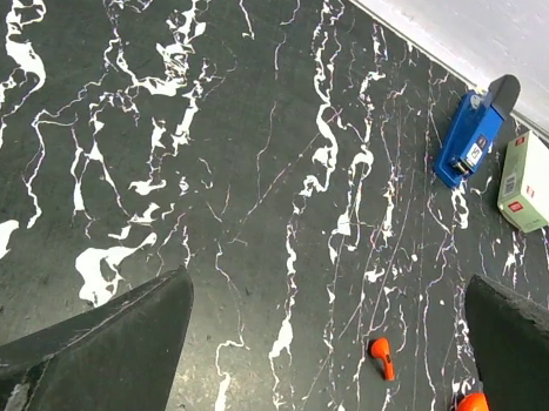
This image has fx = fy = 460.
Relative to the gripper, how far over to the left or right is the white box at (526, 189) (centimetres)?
About 20.9 cm to the right.

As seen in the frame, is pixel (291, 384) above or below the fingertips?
Pixel (291, 384) appears below the fingertips in the frame.

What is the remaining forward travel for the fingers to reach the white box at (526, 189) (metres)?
0.264 m in the pointing direction.

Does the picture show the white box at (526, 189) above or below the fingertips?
The white box at (526, 189) appears above the fingertips in the picture.

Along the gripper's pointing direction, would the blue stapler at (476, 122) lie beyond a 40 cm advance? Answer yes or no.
no

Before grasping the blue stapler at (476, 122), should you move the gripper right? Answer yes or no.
yes

